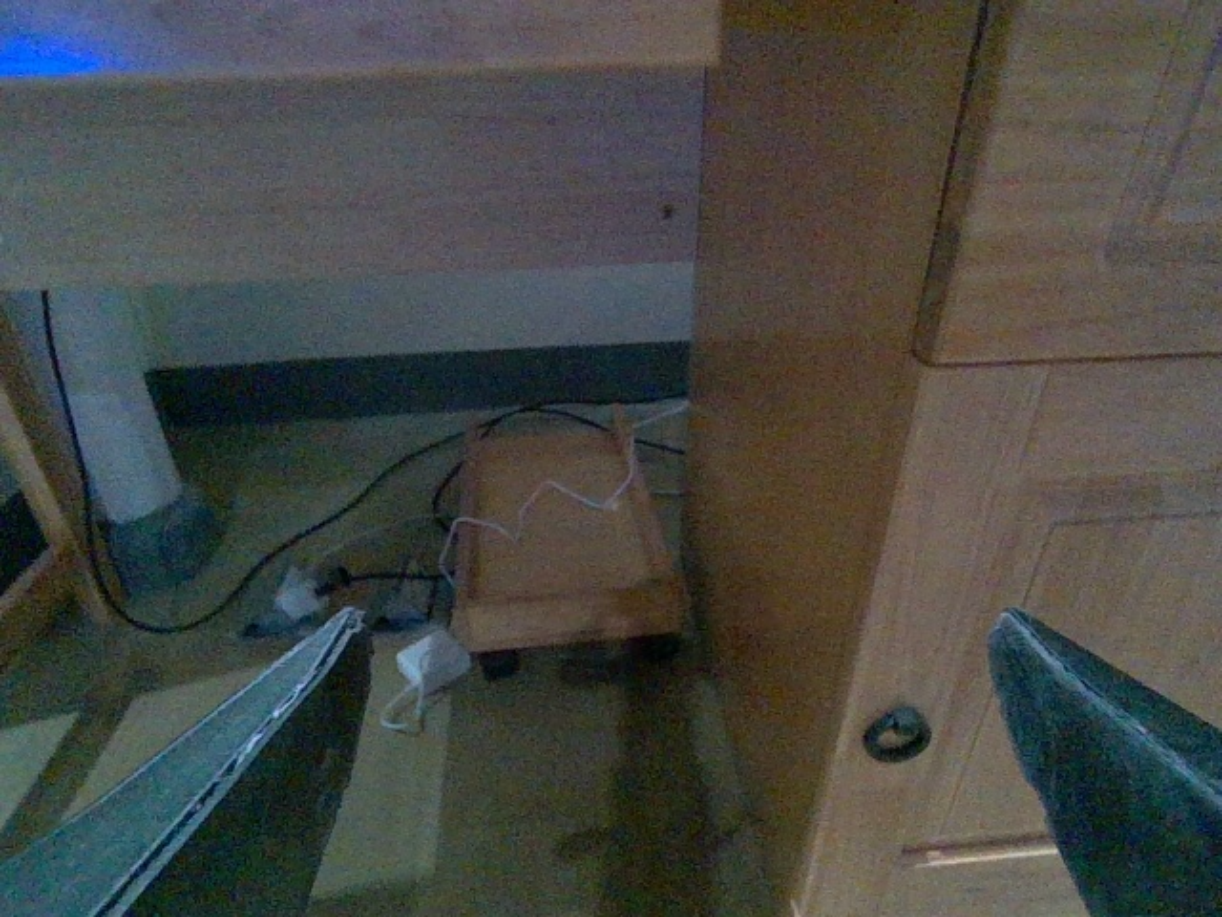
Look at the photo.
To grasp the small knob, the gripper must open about 4.0 centimeters.
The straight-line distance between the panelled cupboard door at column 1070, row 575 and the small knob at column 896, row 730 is 13.9 centimeters.
